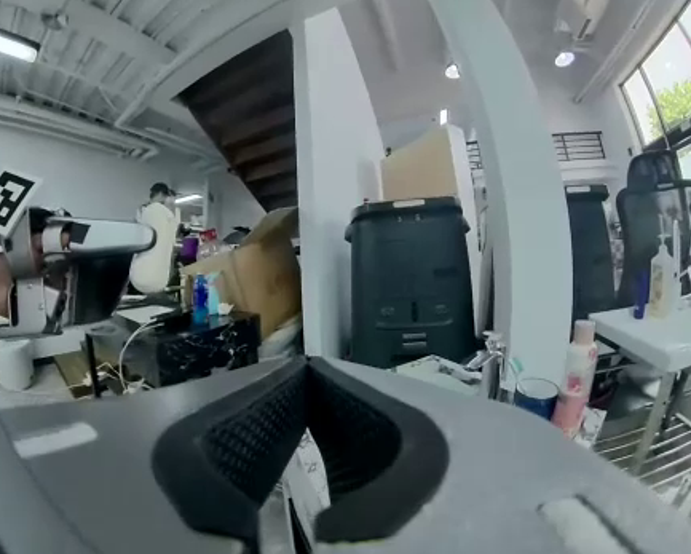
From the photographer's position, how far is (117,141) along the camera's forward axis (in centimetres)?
167.0

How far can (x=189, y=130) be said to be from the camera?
2097 millimetres

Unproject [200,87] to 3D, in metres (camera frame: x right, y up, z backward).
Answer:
(-1.218, 1.621, -1.454)

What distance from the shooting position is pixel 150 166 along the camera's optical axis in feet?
7.816

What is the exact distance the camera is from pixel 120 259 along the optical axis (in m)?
0.171

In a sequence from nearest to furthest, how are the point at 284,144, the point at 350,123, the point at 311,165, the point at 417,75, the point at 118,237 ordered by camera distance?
1. the point at 118,237
2. the point at 311,165
3. the point at 350,123
4. the point at 284,144
5. the point at 417,75

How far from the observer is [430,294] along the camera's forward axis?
3.388ft

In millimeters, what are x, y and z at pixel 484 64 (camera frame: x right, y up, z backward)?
(520, 711, -609)

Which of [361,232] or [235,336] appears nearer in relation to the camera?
[235,336]

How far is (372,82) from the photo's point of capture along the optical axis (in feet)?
14.807

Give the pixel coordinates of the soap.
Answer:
(661,281)

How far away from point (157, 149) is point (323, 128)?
2408mm

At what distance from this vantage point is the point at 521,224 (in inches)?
26.19

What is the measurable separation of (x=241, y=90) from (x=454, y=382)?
92.90 inches

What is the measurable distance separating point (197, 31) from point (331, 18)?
1.260 metres

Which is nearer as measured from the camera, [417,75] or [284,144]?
[284,144]

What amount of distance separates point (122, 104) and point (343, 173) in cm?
243.0

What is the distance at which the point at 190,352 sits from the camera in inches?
26.70
